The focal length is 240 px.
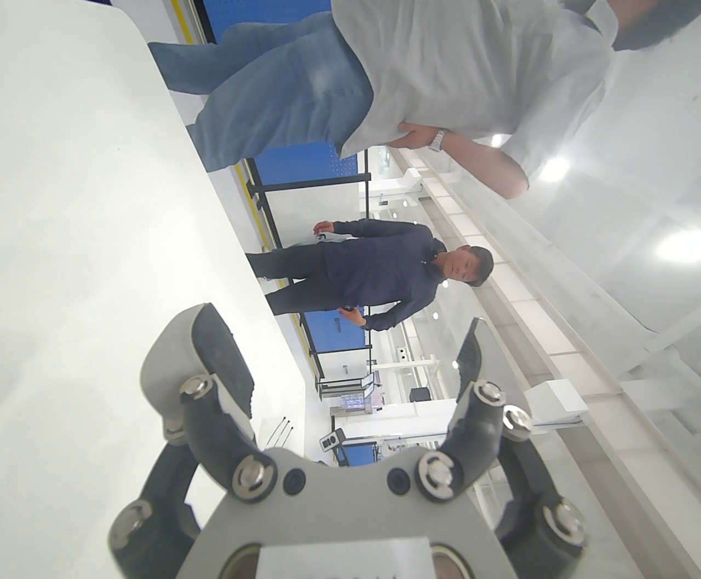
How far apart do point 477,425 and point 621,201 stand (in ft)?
11.500

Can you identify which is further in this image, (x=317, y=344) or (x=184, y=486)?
(x=317, y=344)

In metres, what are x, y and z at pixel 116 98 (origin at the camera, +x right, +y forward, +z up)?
(-0.205, 0.223, 0.177)

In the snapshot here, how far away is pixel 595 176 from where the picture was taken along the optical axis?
2396 mm

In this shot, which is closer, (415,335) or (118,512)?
(118,512)

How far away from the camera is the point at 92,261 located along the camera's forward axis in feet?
0.629

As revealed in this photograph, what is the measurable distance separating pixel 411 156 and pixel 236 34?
5.173 m

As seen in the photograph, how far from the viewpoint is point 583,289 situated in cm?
287.1

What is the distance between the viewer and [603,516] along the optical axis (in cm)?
249.6

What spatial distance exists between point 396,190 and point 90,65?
5204 millimetres

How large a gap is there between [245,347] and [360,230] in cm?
94.7

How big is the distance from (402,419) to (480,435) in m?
3.904

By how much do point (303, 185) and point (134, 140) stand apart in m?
1.651

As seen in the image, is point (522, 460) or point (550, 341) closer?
point (522, 460)

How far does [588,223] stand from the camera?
8.514ft

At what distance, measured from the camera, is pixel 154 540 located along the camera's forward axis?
57 millimetres

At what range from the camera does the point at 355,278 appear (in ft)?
3.784

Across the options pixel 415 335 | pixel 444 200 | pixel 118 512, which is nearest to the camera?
pixel 118 512

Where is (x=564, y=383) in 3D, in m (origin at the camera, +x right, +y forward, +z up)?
(2.555, 2.777, -1.037)

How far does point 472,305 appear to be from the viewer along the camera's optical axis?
14.702 feet

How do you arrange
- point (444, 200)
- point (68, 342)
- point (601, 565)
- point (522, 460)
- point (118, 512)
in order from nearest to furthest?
1. point (522, 460)
2. point (68, 342)
3. point (118, 512)
4. point (601, 565)
5. point (444, 200)

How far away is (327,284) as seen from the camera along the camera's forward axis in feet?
3.872

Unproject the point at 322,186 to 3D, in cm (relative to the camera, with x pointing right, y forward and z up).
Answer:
(-13.5, 178.3, 77.7)
